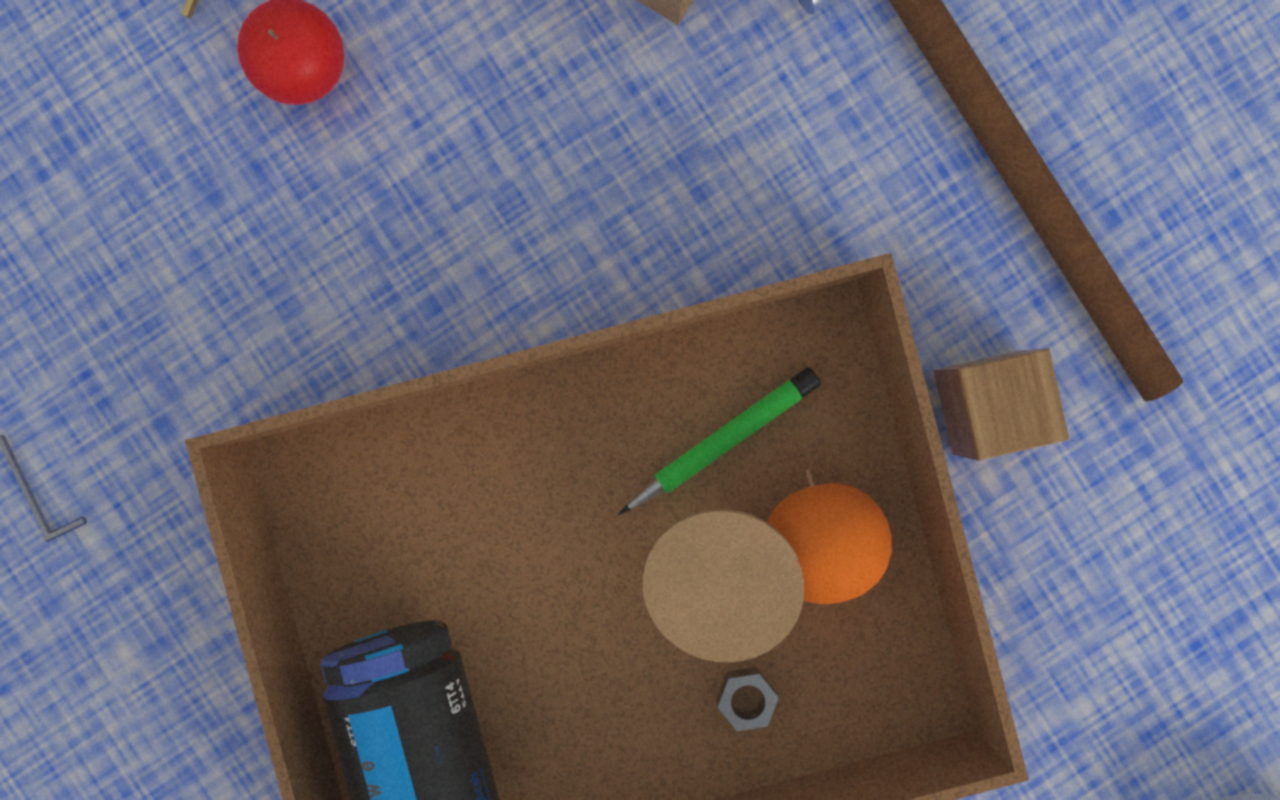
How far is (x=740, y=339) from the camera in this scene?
0.68 m

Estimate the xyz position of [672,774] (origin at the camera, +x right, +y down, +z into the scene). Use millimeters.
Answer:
(20, 231, 681)

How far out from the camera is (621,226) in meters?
0.68

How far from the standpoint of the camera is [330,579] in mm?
679

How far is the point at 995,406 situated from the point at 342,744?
0.41m

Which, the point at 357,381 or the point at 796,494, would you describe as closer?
the point at 796,494

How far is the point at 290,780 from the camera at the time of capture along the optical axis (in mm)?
610

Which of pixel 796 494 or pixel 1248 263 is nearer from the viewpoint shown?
pixel 796 494

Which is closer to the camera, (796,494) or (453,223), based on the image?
(796,494)

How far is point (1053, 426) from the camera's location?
2.057ft

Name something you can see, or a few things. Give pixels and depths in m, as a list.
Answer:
- cube (1001,404): 0.627 m
- jar (406,717): 0.602 m

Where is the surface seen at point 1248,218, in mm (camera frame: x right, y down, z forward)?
(373, -111, 678)

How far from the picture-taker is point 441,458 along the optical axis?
67.8 cm

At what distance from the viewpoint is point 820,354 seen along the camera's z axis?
67.7 centimetres

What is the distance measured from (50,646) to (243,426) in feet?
0.71

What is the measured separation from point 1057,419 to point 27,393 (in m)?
0.62

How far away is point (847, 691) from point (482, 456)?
0.27 meters

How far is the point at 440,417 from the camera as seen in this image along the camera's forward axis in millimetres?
677
